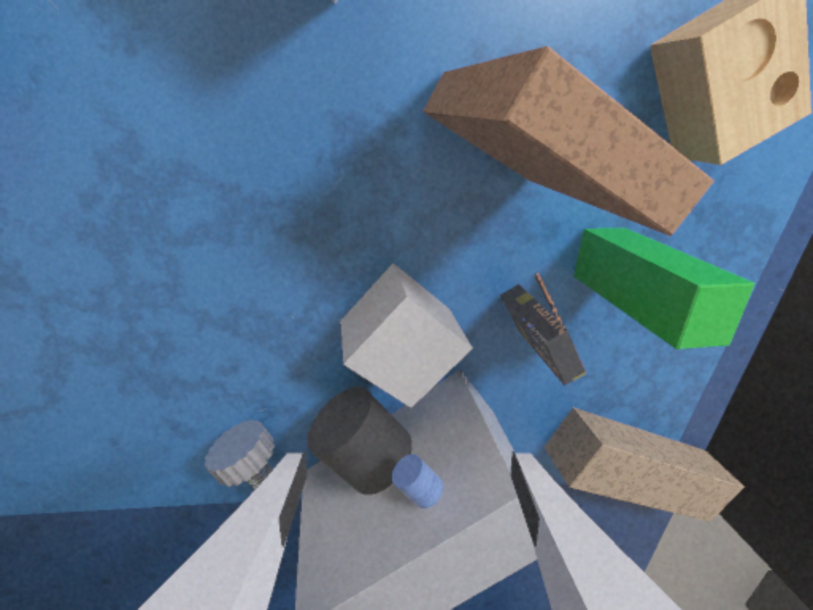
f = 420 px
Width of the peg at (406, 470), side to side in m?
0.018
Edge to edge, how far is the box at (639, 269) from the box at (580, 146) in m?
0.048
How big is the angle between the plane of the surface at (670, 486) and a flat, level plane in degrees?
0
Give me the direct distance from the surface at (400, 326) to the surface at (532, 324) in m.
0.073
